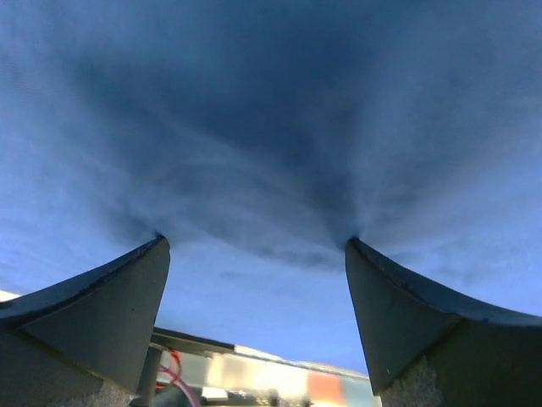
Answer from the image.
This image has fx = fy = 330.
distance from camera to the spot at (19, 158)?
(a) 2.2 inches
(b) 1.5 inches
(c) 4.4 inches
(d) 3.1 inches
c
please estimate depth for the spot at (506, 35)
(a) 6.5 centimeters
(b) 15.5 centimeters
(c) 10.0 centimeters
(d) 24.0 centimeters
a
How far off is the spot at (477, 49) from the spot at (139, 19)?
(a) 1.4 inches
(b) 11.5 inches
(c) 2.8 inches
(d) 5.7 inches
c
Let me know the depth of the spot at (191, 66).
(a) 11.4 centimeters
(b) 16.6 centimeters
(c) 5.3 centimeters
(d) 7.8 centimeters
d
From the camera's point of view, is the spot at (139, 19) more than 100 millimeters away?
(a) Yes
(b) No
b
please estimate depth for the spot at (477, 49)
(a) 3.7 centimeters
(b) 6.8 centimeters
b
